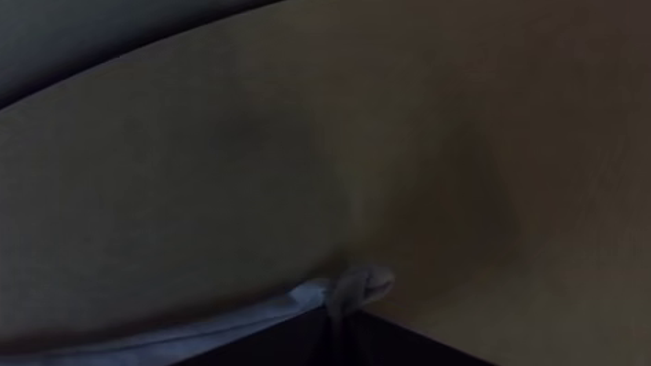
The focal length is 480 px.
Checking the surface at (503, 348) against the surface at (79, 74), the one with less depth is the surface at (503, 348).
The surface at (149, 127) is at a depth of 12.8 centimetres.
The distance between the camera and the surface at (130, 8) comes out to 13.7 centimetres.
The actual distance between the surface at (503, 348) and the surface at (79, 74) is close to 14.8 centimetres.
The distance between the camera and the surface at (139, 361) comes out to 11.2 centimetres.
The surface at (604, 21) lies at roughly 13.1 centimetres from the camera.
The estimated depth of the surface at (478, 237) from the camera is 11.6 centimetres.
